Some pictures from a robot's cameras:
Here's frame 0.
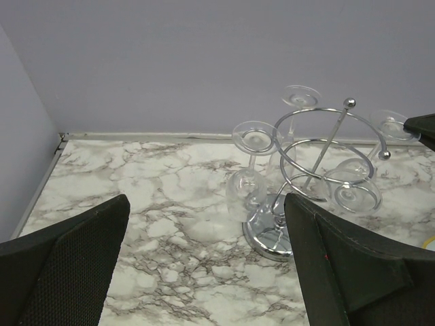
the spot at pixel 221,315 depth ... 42.8 cm
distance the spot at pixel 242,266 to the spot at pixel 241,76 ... 40.6 cm
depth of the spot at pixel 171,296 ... 44.0 cm
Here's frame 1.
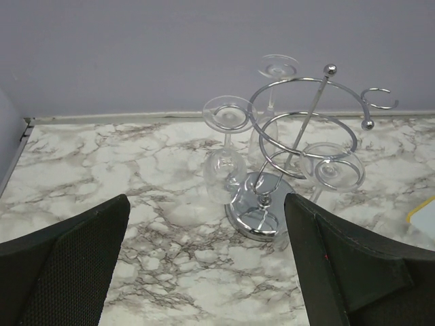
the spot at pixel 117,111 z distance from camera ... 66.4 cm
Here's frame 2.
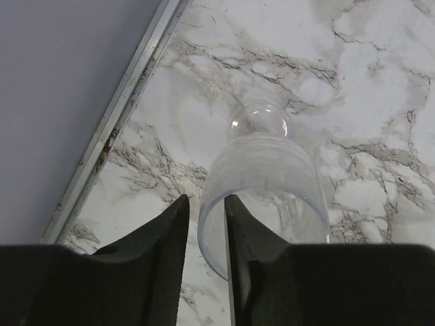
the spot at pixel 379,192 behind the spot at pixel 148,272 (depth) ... 22.2 cm
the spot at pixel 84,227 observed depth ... 33.2 cm
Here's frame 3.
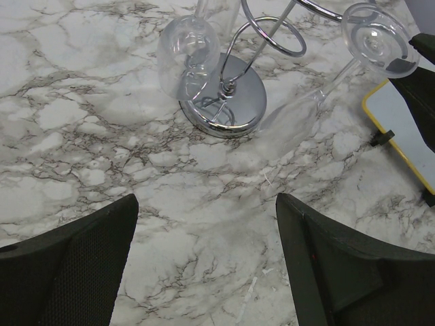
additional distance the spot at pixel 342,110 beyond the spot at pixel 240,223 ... 12.8 cm
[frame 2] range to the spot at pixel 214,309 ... 33.8 cm
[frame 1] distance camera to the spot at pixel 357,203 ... 54.5 cm
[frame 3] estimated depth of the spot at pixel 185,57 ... 28.3 cm
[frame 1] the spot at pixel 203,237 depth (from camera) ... 47.9 cm
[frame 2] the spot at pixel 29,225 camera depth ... 31.7 cm
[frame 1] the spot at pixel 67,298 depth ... 8.7 cm
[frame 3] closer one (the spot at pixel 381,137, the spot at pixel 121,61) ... the spot at pixel 121,61
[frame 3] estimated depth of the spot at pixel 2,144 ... 31.7 cm
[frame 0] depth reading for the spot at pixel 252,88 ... 62.9 cm
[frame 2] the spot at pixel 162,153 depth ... 30.1 cm
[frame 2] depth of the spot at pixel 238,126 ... 28.6 cm
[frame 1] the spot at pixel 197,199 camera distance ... 52.8 cm
